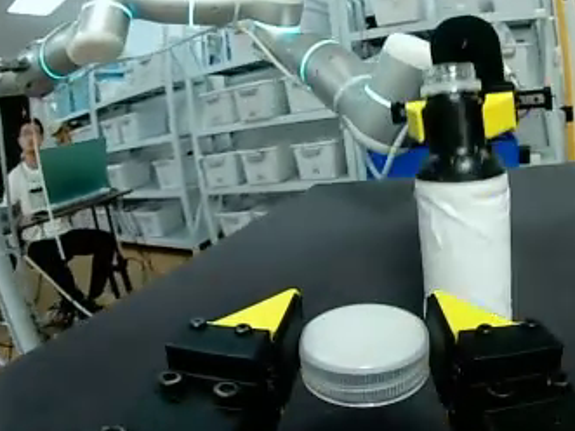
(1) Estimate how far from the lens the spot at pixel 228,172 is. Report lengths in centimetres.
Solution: 241.6
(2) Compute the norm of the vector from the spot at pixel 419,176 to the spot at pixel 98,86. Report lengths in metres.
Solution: 3.623
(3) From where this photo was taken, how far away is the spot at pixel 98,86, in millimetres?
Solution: 3046
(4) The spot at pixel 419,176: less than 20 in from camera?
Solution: Yes
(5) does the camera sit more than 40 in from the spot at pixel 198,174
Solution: Yes
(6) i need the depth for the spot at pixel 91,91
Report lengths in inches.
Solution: 119.1
